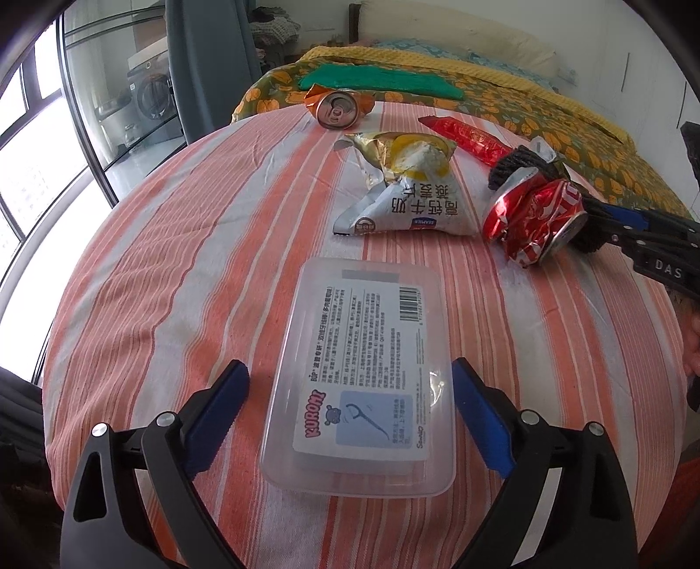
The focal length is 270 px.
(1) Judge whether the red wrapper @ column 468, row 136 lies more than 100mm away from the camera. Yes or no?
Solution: yes
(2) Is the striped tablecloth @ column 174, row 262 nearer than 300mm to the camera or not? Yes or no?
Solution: yes
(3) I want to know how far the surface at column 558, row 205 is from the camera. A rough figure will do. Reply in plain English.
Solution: The surface at column 558, row 205 is at a depth of 121mm.
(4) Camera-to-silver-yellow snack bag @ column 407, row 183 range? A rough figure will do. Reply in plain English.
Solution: Relative to the camera, the silver-yellow snack bag @ column 407, row 183 sits at a depth of 140mm.
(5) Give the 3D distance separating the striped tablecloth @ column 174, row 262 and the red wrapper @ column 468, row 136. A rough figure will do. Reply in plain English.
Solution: The striped tablecloth @ column 174, row 262 and the red wrapper @ column 468, row 136 sit about 299mm from each other.
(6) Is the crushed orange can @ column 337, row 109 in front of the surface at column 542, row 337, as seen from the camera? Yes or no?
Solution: no
